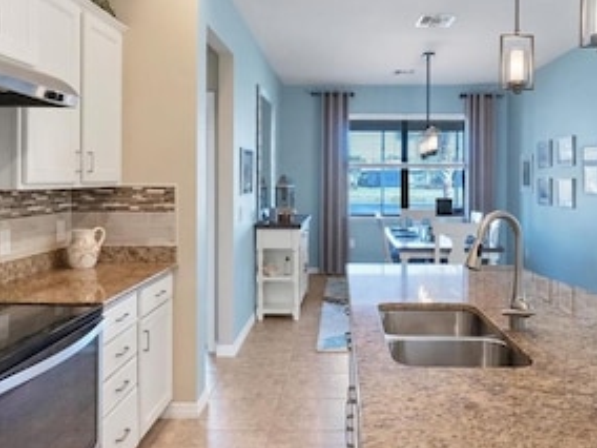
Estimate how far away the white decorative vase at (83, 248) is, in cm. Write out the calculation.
Edge pixels: (85, 228), (85, 269)
Real size ~ 22.0 cm
Size in pixels = 269 - 228 = 41 px
Focal length ~ 570 px
Distance from the camera = focal length * real size / size in pixels = 570 * 22.0 / 41 = 305.9 cm
